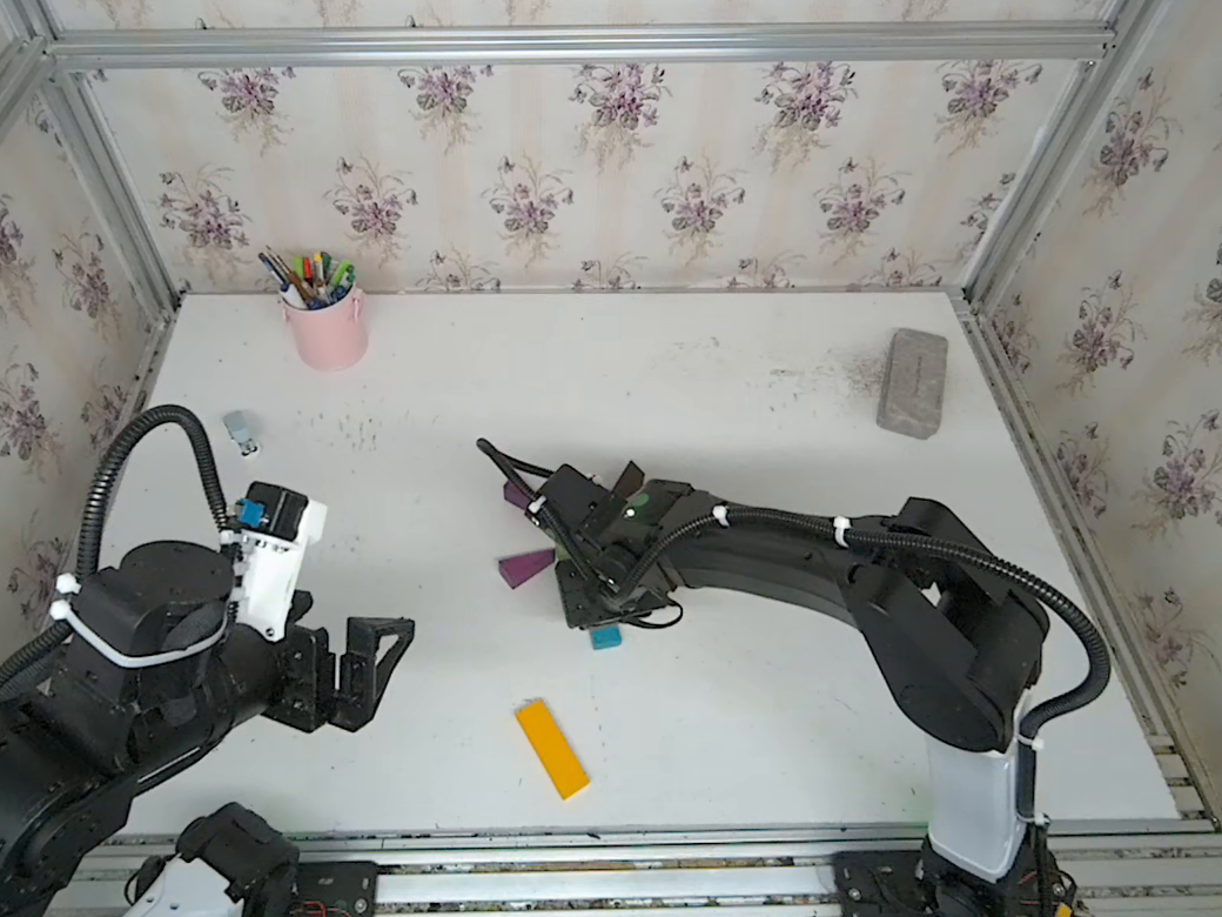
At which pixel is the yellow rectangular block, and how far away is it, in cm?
(563, 770), 82.0 cm
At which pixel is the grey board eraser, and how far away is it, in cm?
(914, 370), 110.4 cm
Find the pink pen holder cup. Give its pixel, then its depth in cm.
(328, 348), 112.9 cm
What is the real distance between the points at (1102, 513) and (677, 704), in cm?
58.7
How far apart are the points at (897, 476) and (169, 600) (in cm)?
87.6
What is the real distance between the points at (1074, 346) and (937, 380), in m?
0.176
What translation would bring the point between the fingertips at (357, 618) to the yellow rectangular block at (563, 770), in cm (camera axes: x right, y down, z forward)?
15.3, 19.9, 19.1
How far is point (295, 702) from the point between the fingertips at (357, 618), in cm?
10.4
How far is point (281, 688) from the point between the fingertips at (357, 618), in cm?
10.5
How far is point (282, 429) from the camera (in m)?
1.073
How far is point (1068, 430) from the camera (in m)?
1.096
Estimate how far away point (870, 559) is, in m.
0.520
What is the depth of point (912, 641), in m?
0.485
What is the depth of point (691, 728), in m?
0.851
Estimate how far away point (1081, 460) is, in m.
1.070
